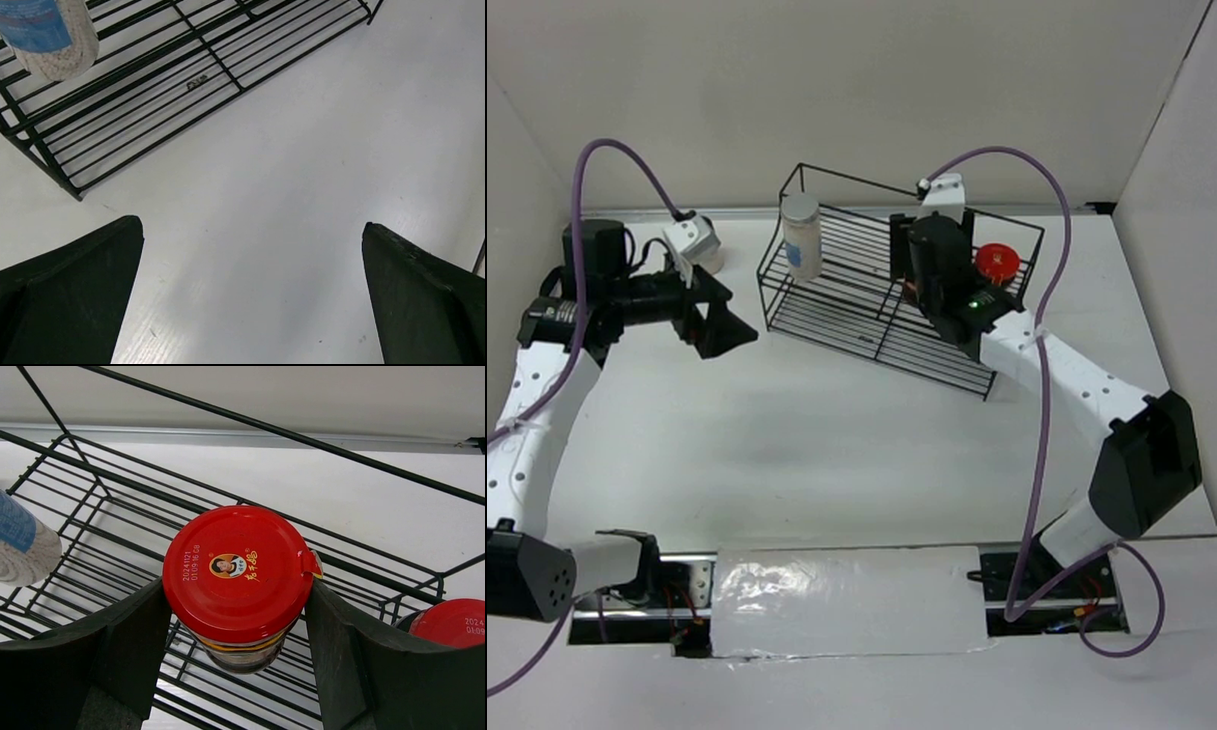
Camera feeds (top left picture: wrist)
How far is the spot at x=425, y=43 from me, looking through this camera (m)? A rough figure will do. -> roughly 0.54 m
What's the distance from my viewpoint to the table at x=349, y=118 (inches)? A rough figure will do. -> roughly 19 in
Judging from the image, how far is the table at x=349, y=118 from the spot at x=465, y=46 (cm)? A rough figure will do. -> roughly 22 cm
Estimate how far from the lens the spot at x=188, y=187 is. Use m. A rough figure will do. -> roughly 0.45 m
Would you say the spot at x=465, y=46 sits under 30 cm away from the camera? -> no
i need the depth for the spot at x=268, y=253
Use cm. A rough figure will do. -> roughly 43 cm
